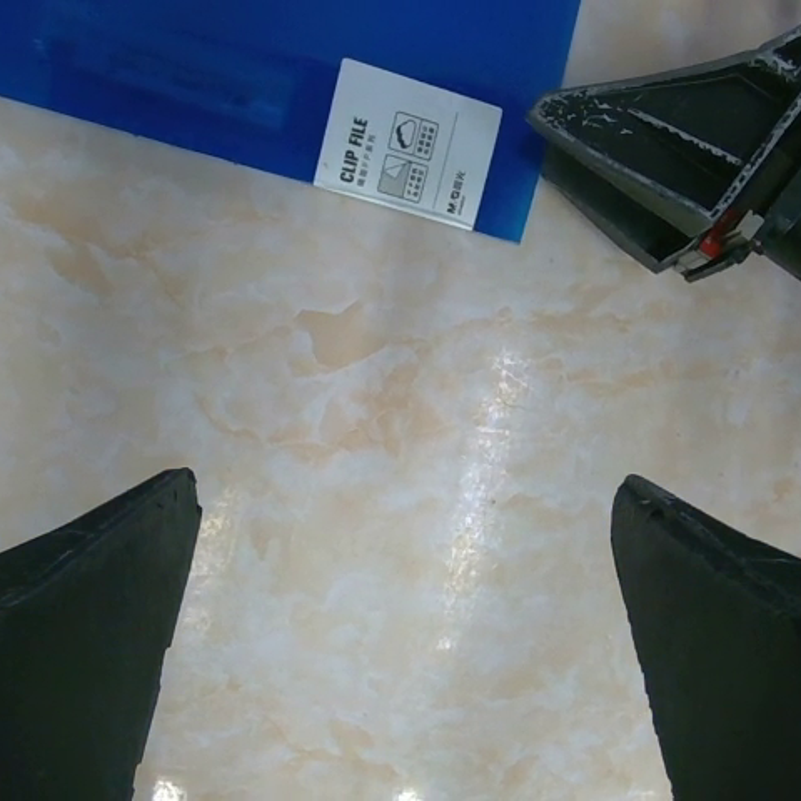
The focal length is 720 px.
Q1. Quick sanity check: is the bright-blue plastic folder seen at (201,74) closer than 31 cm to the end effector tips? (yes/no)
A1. Yes

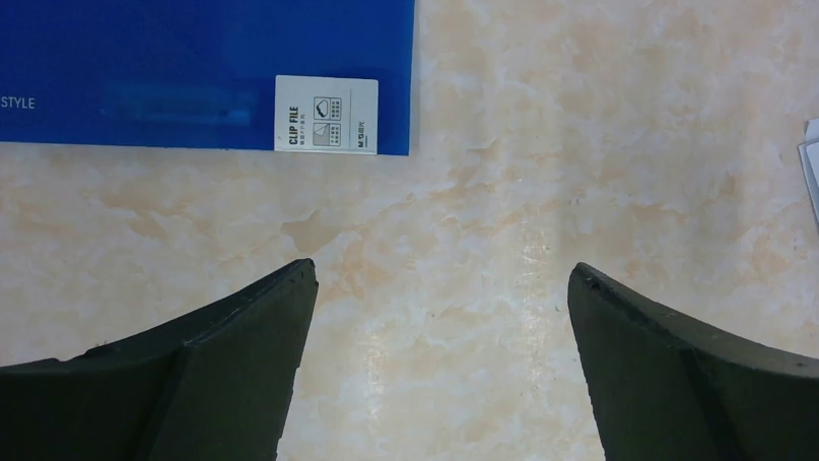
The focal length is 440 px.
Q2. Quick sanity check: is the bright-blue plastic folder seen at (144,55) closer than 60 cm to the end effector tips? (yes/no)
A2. Yes

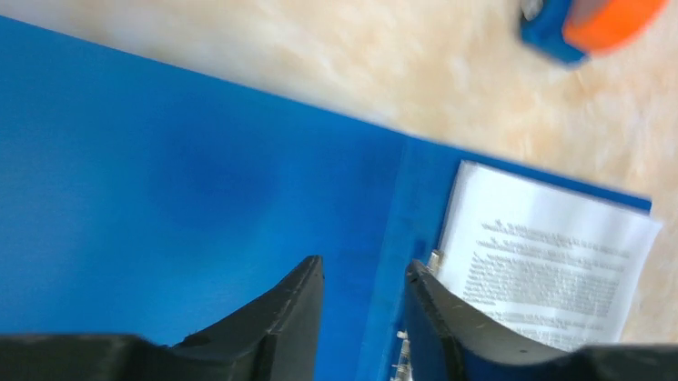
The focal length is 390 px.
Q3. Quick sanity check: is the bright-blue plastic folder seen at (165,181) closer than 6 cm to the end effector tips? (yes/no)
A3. No

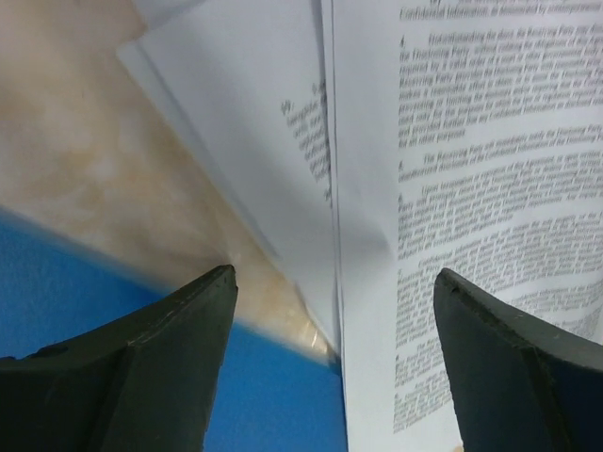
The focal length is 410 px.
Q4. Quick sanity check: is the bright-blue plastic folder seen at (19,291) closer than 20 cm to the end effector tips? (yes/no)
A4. Yes

